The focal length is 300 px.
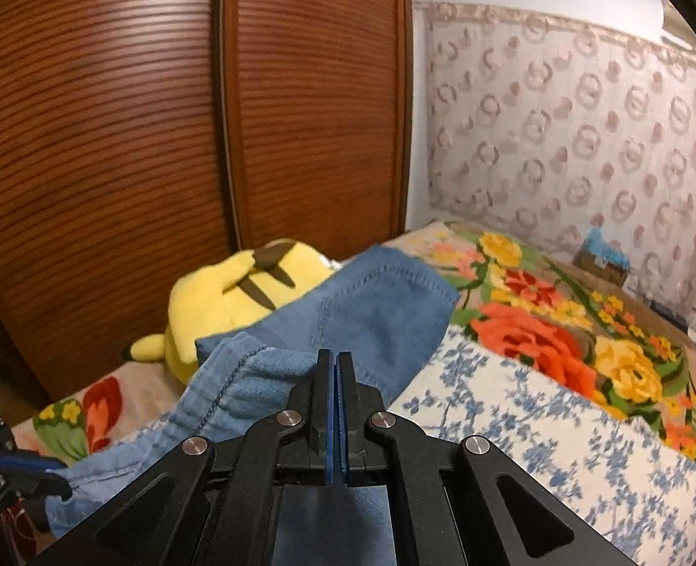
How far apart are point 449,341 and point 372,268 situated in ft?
0.419

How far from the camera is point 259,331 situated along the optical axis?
0.293 metres

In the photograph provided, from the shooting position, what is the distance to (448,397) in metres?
0.277

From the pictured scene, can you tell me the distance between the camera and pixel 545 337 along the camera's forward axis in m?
0.714

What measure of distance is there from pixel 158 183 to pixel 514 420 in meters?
0.763

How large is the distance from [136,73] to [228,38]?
22.1 centimetres

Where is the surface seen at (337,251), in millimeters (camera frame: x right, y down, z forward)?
(-36, -109, 1056)

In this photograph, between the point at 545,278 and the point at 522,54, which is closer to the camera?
the point at 545,278

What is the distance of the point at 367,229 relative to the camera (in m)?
1.137

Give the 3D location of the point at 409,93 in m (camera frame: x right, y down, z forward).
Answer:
(0.251, -0.736, 0.997)

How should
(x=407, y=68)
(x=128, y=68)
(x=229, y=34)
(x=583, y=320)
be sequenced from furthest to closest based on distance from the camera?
(x=407, y=68)
(x=583, y=320)
(x=229, y=34)
(x=128, y=68)

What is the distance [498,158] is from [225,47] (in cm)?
169.6

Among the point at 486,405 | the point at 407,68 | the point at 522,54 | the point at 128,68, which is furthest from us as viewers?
the point at 522,54

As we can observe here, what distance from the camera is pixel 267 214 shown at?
78.3 centimetres

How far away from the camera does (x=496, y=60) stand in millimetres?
1313

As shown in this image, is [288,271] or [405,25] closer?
[288,271]

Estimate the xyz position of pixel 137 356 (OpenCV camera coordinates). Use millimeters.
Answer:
(-475, 170, 552)

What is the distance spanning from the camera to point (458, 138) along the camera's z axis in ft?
5.773

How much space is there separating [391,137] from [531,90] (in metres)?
1.122

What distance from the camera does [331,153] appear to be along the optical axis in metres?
0.863

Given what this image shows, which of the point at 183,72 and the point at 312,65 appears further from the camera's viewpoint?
the point at 312,65

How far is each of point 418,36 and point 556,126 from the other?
108.2 cm

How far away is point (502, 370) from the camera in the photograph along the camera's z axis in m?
0.299
